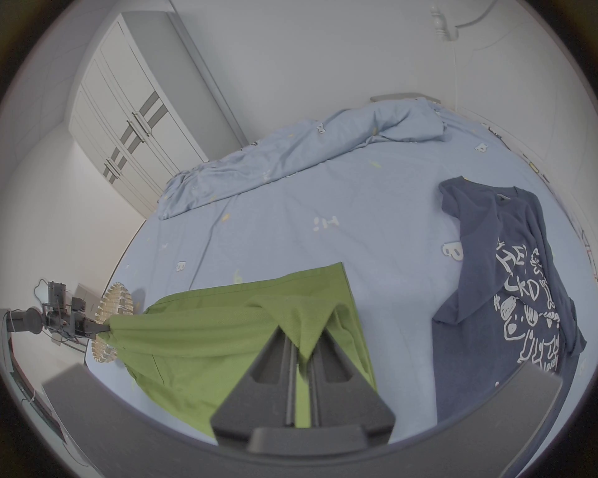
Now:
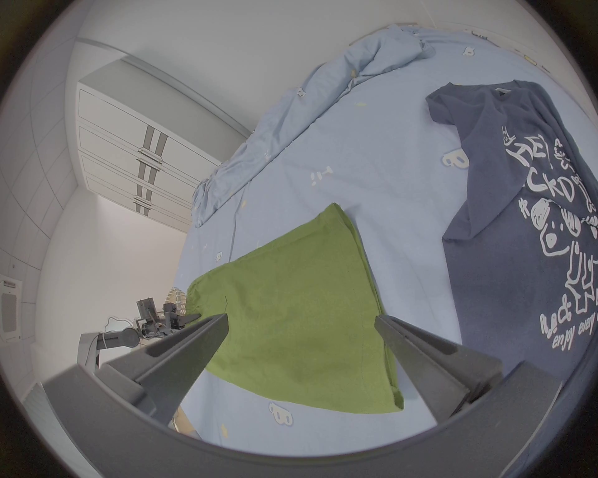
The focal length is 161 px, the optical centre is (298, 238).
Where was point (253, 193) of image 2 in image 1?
[239, 209]
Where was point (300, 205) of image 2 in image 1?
[297, 247]
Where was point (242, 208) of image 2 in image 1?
[222, 221]
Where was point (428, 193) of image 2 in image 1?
[426, 276]
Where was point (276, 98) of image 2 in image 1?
[284, 119]
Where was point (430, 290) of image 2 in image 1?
[416, 361]
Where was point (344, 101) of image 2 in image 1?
[359, 154]
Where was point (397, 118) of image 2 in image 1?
[408, 193]
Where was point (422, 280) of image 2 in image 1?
[411, 352]
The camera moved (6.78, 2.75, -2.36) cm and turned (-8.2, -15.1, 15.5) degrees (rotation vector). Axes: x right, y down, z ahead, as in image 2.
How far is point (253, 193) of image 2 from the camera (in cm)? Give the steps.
In image 1: (239, 209)
Lens distortion: small
Corrected for the turn = (239, 209) rotated by (8.2, 15.1, -15.5) degrees = (274, 198)
Parallax in x = 274 - 253 = 21 px
Pixels from centre = 274 - 298 = -24 px
Depth = (focal length * move right - pixels from centre * move ahead) / parallax = (161 * 6.78 - (-24) * (-2.36)) / 21 = (1091.58 - 56.64) / 21 = 1034.94 / 21 = 49.3 cm
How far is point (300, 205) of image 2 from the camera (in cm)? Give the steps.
In image 1: (297, 247)
Lens distortion: small
Corrected for the turn = (297, 247) rotated by (8.2, 15.1, -15.5) degrees = (339, 218)
Parallax in x = 339 - 300 = 39 px
Pixels from centre = 339 - 298 = 41 px
Depth = (focal length * move right - pixels from centre * move ahead) / parallax = (161 * 6.78 - 41 * (-2.36)) / 39 = (1091.58 - (-96.76)) / 39 = 1188.34 / 39 = 30.5 cm
